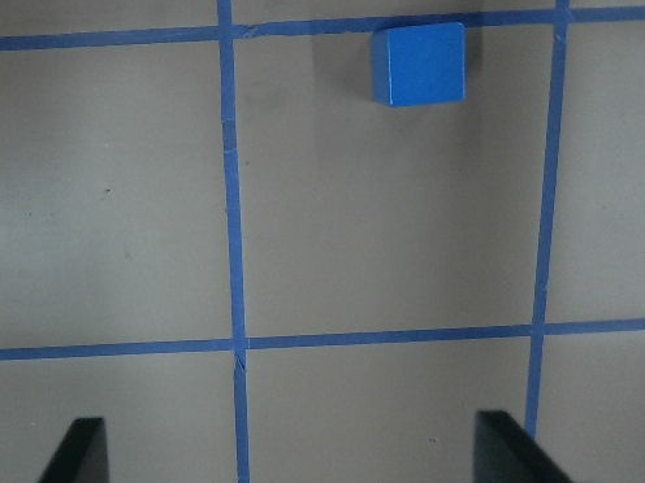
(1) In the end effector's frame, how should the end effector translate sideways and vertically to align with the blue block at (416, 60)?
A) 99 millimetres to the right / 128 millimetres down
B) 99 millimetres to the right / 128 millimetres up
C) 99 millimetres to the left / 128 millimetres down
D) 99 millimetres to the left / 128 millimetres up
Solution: B)
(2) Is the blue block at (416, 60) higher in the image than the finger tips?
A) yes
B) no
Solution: A)
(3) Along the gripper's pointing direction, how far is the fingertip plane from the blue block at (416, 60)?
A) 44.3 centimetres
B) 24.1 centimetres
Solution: B)
